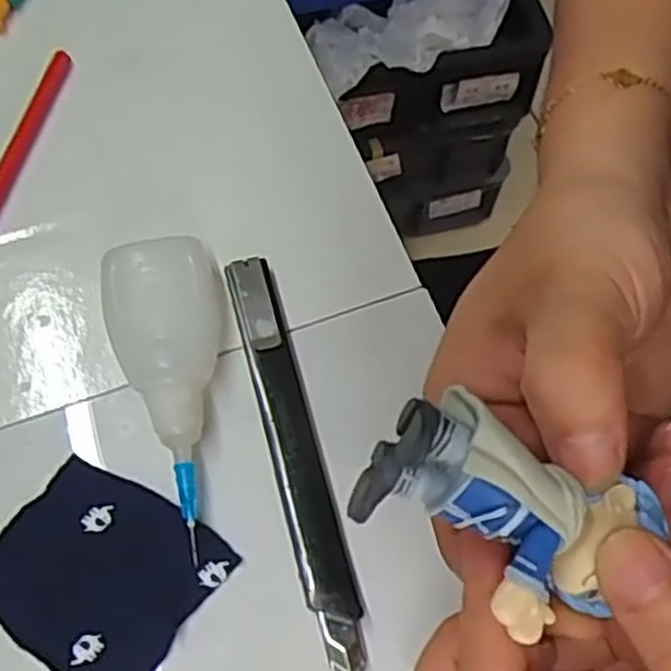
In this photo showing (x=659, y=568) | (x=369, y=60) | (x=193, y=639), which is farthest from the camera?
(x=369, y=60)

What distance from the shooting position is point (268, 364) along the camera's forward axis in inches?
10.38

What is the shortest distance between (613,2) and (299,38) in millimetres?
125

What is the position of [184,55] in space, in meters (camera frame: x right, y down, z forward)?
(-0.061, -0.114, 0.330)

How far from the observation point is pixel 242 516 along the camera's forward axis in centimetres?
25.4

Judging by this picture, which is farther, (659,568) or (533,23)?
(533,23)

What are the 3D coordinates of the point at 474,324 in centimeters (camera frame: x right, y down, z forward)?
(3.4, -0.3, 19.5)

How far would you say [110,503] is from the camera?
0.252 m

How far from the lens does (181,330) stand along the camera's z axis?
0.835 feet

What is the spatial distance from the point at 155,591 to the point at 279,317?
96mm

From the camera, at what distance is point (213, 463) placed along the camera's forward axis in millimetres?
262

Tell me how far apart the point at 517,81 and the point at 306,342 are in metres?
0.721

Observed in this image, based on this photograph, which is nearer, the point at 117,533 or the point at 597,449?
the point at 597,449

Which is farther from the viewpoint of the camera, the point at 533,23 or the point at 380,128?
the point at 380,128

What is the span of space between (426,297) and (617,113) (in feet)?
0.302

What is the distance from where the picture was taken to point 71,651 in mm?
235

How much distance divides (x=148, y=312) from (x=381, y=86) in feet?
2.200

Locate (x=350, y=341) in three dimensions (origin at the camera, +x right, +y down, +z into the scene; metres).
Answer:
(0.005, 0.002, 0.280)

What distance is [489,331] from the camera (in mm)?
192

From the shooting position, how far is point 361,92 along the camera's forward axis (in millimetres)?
865

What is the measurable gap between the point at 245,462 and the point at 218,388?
1.08 inches

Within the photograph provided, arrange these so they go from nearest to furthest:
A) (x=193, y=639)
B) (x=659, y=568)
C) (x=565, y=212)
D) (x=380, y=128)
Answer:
(x=659, y=568) → (x=565, y=212) → (x=193, y=639) → (x=380, y=128)

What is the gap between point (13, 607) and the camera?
0.783ft
